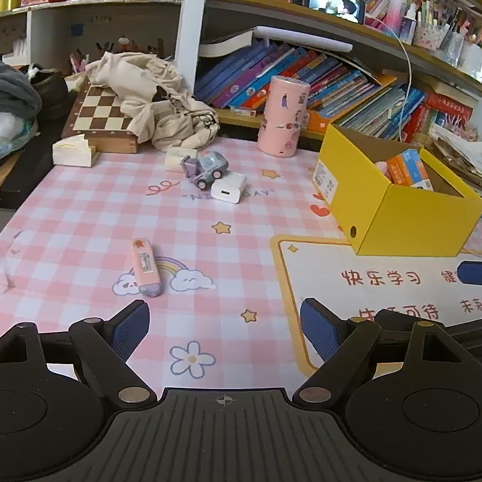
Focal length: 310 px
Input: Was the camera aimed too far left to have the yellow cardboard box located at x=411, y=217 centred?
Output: yes
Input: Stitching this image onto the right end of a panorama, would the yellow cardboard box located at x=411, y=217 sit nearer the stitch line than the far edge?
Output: no
